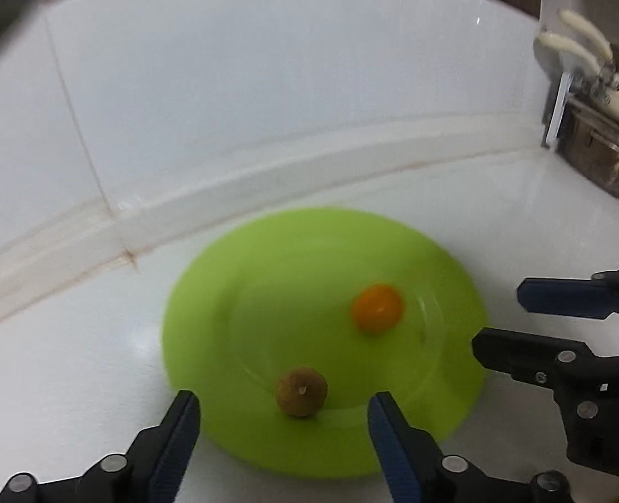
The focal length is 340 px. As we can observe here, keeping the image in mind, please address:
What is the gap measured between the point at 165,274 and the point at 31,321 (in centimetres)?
14.4

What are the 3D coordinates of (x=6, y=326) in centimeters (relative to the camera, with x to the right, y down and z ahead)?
(-29.0, 5.7, 22.6)

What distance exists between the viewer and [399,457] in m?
0.076

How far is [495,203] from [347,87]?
0.209m

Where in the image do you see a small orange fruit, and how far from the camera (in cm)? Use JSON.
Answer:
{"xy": [377, 307], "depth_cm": 21.0}

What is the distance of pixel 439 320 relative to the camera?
218 millimetres

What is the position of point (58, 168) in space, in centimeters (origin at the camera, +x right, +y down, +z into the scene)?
(-18.3, -7.1, 20.0)

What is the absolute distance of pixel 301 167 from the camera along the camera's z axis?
318 millimetres

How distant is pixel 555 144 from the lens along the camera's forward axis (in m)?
0.505

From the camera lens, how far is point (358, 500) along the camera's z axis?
0.140 metres

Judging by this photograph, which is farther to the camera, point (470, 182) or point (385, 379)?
point (470, 182)

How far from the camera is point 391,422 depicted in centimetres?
8.8

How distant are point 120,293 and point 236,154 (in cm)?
15.4

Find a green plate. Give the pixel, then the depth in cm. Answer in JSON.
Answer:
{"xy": [288, 255], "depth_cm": 26.2}

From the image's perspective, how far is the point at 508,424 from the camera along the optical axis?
0.548ft

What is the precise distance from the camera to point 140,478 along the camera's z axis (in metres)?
0.060

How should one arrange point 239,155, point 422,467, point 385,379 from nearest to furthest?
1. point 422,467
2. point 385,379
3. point 239,155

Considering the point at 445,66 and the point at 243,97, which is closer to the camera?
the point at 243,97

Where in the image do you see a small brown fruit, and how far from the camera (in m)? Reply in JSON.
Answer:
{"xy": [300, 392], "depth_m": 0.167}

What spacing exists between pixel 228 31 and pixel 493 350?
10.43 inches
